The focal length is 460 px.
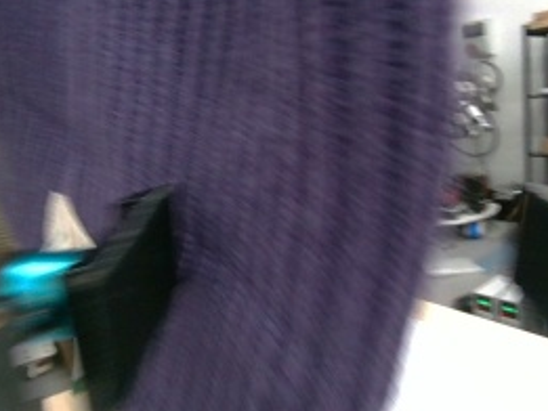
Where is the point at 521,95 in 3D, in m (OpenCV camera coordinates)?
(1.683, -0.749, 2.985)

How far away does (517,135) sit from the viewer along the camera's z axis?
10.019 ft

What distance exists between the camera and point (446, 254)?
2.556 meters

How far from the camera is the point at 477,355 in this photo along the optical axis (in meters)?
0.436

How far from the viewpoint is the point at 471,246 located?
262.7 cm

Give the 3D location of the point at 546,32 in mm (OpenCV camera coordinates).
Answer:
(1673, -1063, 2670)

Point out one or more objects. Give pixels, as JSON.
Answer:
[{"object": "hat", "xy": [253, 154]}]

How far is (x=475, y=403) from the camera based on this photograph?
0.369 meters

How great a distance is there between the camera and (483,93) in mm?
2970

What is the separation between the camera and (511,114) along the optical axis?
10.061 ft

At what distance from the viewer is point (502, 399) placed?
37.0cm

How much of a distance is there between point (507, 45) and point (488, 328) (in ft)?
10.213

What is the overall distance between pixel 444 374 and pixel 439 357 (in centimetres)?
2.7
